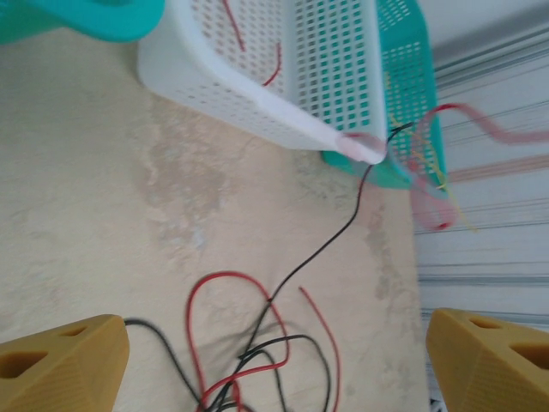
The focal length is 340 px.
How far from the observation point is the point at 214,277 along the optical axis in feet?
0.943

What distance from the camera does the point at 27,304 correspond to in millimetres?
183

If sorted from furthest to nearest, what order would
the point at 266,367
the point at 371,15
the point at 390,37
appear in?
1. the point at 390,37
2. the point at 371,15
3. the point at 266,367

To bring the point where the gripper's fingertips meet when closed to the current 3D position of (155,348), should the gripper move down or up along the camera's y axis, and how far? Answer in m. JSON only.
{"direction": "down", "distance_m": 0.069}

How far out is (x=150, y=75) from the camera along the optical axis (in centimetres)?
23.4

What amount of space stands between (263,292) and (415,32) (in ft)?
1.833

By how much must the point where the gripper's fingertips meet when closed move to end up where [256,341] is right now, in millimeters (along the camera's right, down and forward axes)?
(-15, 95, 220)

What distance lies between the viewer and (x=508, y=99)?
2.289 ft

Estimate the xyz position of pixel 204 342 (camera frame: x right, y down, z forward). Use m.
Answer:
(-0.054, 0.112, 0.269)

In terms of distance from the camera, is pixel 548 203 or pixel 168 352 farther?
pixel 548 203

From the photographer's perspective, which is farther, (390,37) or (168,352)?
(390,37)

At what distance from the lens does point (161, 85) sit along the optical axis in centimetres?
23.9

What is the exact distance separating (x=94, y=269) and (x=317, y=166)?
1.002ft

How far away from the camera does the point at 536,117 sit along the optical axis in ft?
2.178

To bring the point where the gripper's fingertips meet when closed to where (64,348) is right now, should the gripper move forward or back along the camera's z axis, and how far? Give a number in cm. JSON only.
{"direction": "back", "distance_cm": 2.2}

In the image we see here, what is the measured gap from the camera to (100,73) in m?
0.233

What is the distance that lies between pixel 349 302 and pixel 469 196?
441 millimetres

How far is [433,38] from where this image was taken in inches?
30.09

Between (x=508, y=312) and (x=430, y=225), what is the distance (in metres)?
0.223

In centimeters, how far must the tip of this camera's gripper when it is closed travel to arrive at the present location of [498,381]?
5.3

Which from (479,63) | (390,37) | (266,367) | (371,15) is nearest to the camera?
(266,367)

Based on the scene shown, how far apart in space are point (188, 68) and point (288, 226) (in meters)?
0.219

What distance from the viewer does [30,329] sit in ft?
0.600

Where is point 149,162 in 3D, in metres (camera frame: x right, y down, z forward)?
(-0.092, -0.031, 0.254)

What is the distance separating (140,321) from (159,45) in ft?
0.600

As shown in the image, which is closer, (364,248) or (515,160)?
(364,248)

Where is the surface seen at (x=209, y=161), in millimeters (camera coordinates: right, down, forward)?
(-55, -38, 300)
